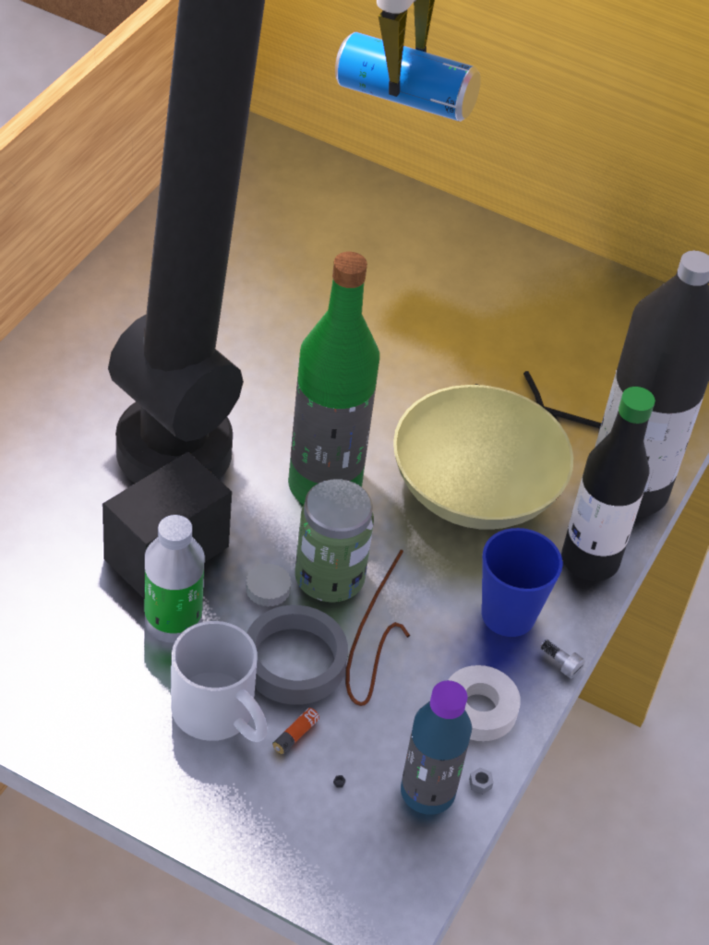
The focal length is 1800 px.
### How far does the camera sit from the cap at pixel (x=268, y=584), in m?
1.73 metres

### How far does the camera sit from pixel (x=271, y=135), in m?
2.20 metres

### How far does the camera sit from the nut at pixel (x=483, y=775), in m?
1.62 metres

